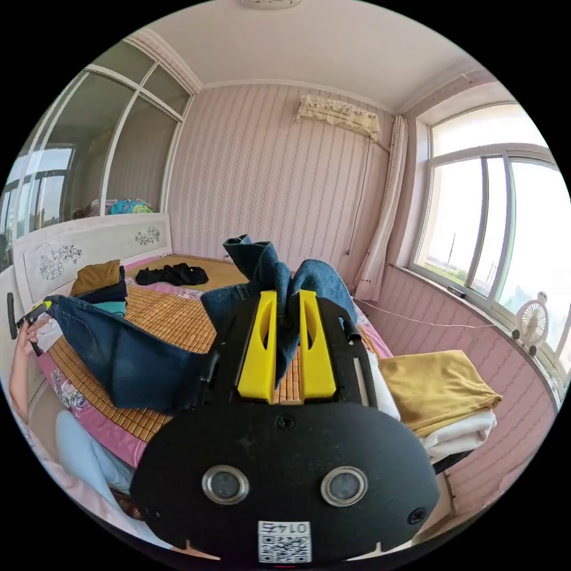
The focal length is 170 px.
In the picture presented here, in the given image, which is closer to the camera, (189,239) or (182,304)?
(182,304)

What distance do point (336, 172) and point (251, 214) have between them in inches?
42.12

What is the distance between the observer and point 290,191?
164.3cm

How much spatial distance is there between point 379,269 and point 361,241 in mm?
390

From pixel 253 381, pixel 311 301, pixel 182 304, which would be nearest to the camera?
pixel 253 381

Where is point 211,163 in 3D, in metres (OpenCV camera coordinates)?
(-0.878, -1.472, 1.497)

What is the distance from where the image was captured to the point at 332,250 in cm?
187.7

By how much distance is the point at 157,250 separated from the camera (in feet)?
5.222

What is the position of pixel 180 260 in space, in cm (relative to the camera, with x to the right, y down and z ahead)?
(-116.8, -33.3, 160.4)

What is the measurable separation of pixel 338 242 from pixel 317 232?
0.272 metres

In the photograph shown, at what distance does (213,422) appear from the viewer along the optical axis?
4.2 centimetres

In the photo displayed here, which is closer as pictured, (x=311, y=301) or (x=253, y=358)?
(x=253, y=358)

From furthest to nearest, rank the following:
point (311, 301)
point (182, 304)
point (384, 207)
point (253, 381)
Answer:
point (384, 207)
point (182, 304)
point (311, 301)
point (253, 381)

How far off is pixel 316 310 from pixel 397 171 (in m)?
2.150

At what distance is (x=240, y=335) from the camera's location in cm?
8.2

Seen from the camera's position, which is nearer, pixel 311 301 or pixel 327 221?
pixel 311 301

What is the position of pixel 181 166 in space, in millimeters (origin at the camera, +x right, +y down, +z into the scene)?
(-1295, -1530, 1473)

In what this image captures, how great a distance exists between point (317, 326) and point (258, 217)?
190.3 cm

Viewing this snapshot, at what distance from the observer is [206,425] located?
0.134ft

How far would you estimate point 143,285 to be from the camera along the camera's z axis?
991 millimetres

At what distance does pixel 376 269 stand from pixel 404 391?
1665mm

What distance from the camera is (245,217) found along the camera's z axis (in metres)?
1.756

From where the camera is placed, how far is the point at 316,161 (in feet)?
4.916
